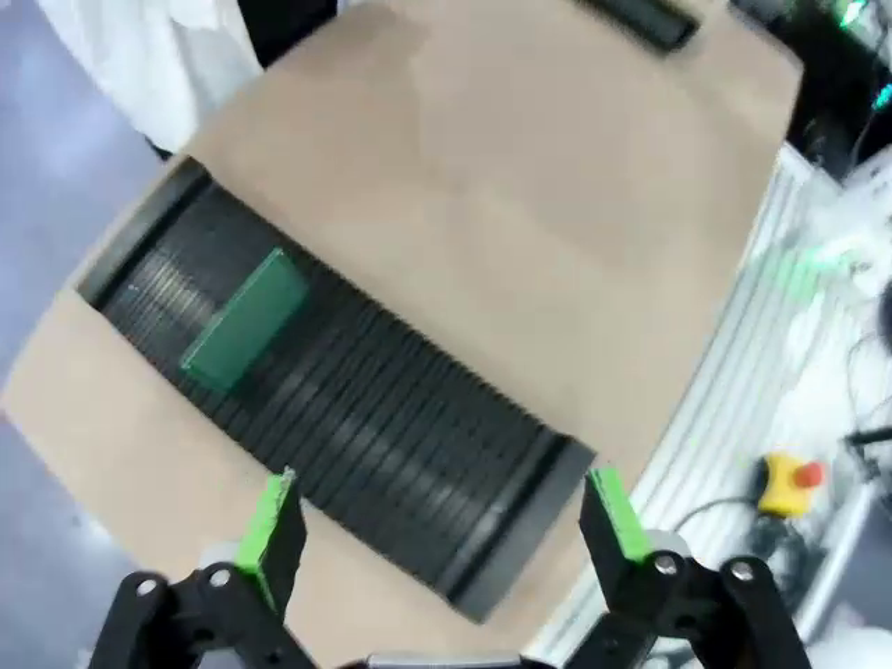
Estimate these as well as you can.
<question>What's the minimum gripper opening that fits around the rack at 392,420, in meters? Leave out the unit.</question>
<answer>0.174</answer>
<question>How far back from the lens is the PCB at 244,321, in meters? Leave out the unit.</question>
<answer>0.388</answer>
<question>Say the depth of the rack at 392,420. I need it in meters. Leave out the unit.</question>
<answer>0.430</answer>
